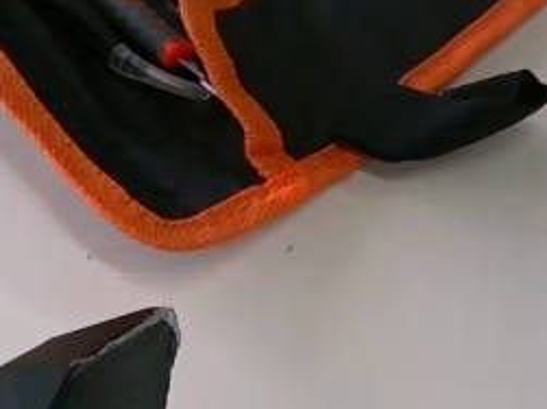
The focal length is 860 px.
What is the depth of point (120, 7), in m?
0.228
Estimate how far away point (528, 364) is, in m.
0.192
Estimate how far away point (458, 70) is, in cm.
23.9
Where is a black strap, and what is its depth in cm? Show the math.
Position in the image: (406, 122)
Edge pixels: (331, 131), (539, 107)
Size in the image = sqrt((539 - 331)**2 + (131 - 107)**2) = 209 px
True size ~ 5.4 cm
Depth = focal length * true size / size in the image = 860 * 5.4 / 209 = 22.2 cm
